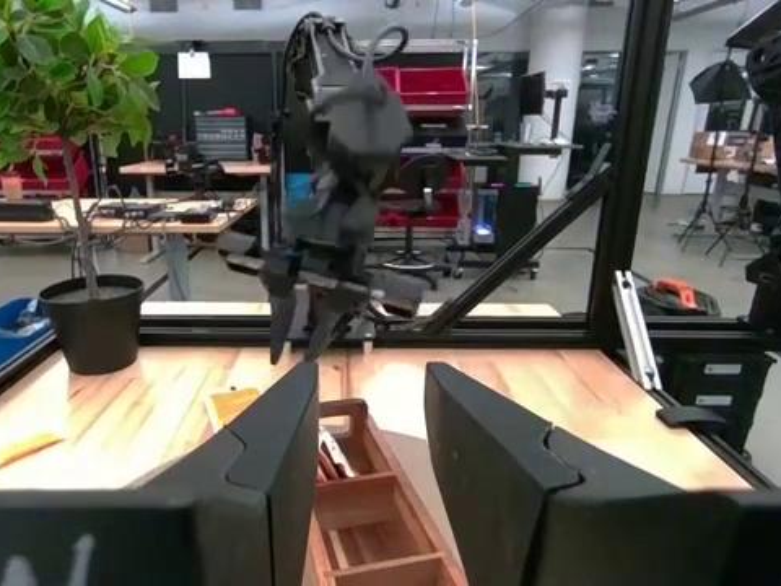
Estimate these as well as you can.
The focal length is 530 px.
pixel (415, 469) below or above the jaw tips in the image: Below
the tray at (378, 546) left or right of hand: Right
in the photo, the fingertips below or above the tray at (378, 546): Above
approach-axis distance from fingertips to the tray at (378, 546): 0.184 m
